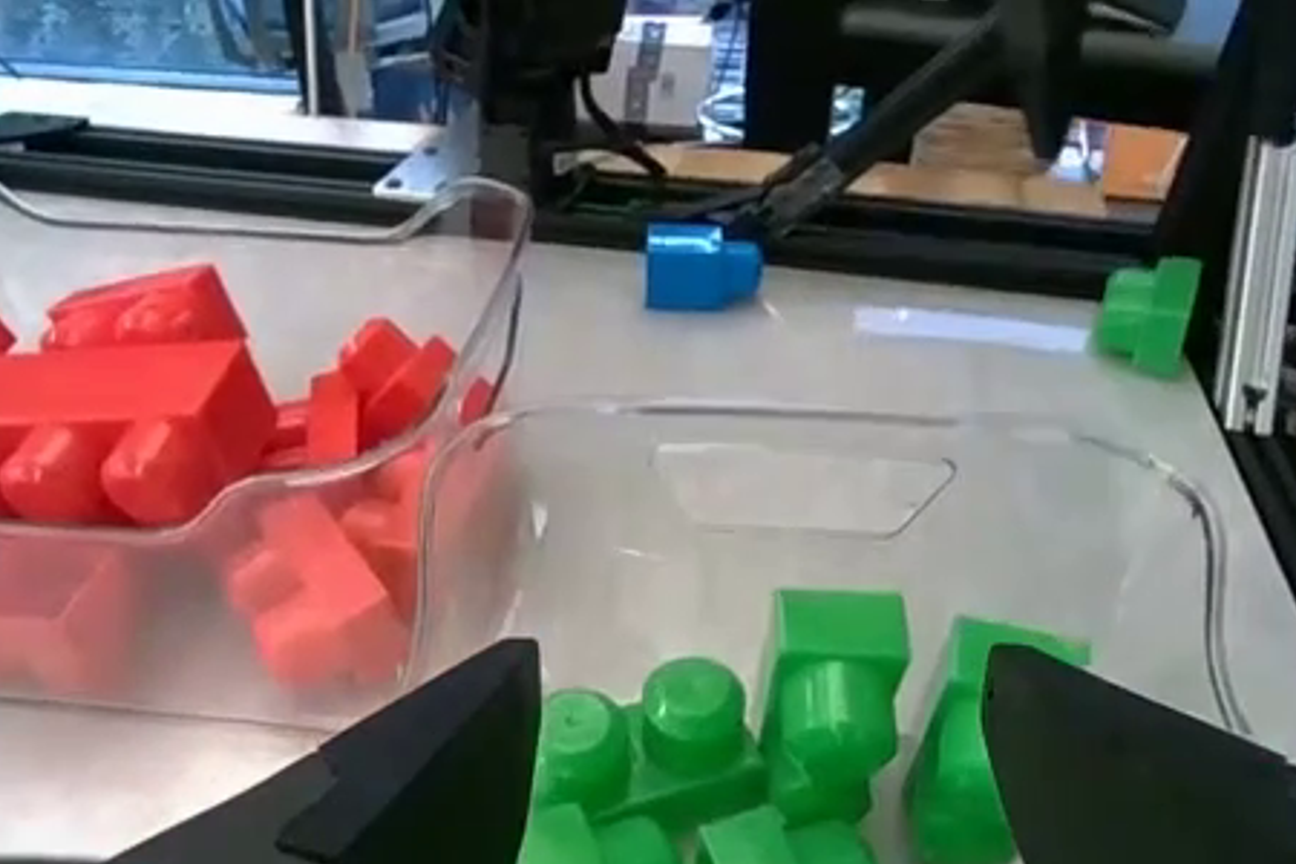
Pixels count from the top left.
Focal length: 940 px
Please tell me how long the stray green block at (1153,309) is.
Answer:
About 5.3 cm.
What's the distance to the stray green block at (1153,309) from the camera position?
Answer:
About 43.3 cm.
